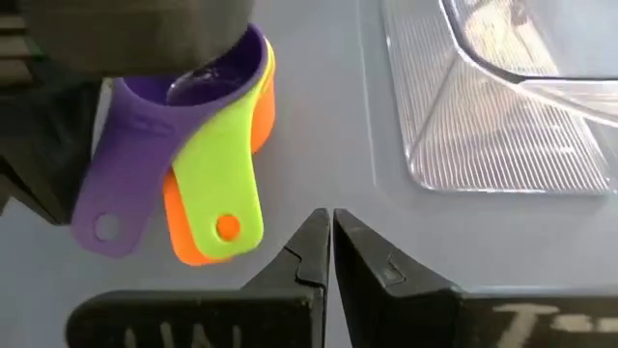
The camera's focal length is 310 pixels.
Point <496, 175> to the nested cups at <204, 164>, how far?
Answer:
Best guess: 6.5in.
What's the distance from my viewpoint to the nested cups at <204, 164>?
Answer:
Around 5.0in.
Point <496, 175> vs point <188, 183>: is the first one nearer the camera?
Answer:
No.
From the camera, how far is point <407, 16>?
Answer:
Roughly 10.4in from the viewpoint.
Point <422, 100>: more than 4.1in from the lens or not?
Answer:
Yes.
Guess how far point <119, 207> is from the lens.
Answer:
Roughly 4.9in.
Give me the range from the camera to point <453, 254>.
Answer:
Point <453, 254> sits about 6.4in away.
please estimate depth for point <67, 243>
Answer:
Roughly 6.6in.
